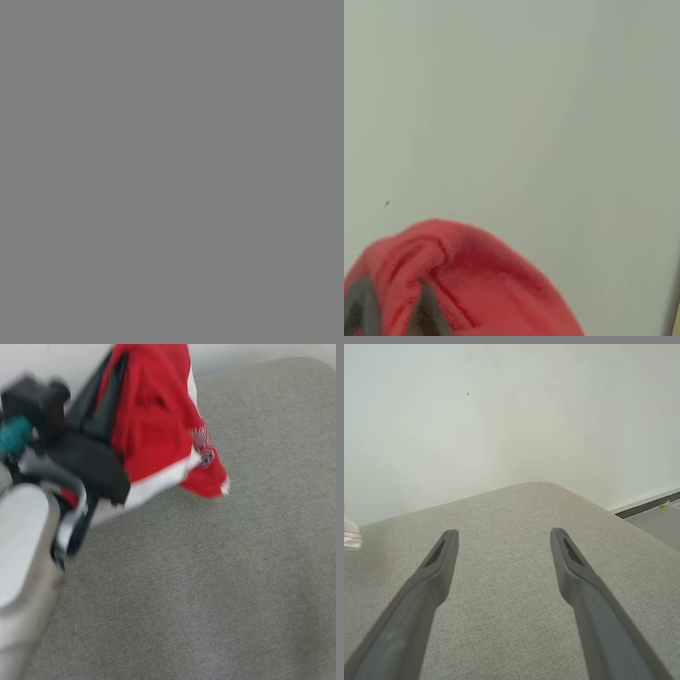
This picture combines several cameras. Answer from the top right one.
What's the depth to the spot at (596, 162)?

about 97.1 cm

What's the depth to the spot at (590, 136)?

about 94.5 cm

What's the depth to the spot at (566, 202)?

about 90.5 cm

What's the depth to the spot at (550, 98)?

about 83.2 cm

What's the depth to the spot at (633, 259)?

about 113.4 cm

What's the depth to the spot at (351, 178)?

about 55.7 cm

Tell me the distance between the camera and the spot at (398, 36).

about 59.0 cm

